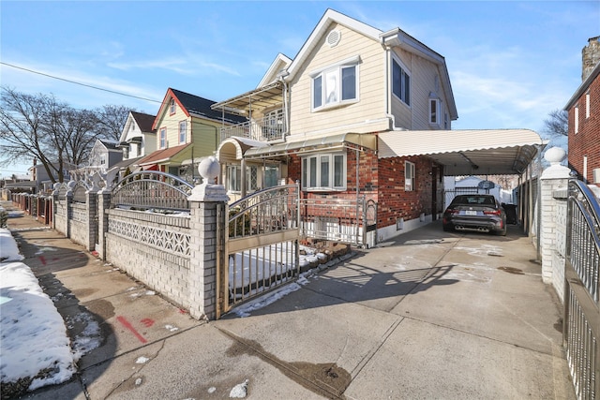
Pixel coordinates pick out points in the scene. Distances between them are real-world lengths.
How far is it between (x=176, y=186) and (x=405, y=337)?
13.8 feet

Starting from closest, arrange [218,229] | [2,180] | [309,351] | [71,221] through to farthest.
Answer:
[309,351] → [218,229] → [71,221] → [2,180]

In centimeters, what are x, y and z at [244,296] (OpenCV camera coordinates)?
(-86, 149, 422)

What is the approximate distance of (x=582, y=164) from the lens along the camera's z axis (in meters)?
15.5

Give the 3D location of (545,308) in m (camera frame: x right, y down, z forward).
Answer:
(3.47, 1.54, 3.88)

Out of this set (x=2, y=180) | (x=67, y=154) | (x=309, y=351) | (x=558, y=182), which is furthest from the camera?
(x=2, y=180)

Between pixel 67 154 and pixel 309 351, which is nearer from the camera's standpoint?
pixel 309 351

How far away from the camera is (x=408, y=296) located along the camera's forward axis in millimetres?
4367

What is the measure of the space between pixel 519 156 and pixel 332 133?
6706 mm

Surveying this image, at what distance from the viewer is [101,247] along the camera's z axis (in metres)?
6.88

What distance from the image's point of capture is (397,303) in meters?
4.09

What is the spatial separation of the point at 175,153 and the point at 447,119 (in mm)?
17866

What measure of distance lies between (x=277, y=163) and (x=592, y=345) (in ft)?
33.9

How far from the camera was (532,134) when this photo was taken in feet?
20.2

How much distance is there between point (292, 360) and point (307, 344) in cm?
32

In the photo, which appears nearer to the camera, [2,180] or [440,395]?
[440,395]

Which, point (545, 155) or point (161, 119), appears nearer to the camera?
point (545, 155)

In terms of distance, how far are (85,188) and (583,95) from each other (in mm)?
23646

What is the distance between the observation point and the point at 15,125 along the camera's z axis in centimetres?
2702

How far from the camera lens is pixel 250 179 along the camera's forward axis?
13.7 m

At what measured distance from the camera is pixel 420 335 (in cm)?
319

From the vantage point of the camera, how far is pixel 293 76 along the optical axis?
11.5 meters

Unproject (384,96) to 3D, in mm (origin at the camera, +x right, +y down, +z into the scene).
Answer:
(2747, -3369, 8867)
